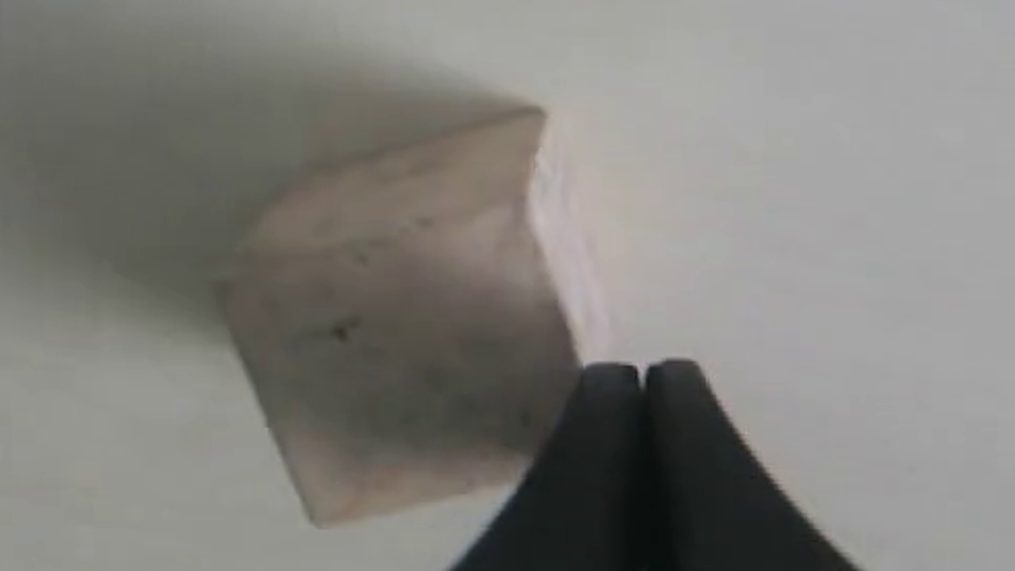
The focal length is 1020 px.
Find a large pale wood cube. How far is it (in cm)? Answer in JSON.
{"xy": [414, 310], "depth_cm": 12.4}
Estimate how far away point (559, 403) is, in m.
0.129
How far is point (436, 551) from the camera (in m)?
0.185
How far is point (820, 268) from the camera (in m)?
0.168
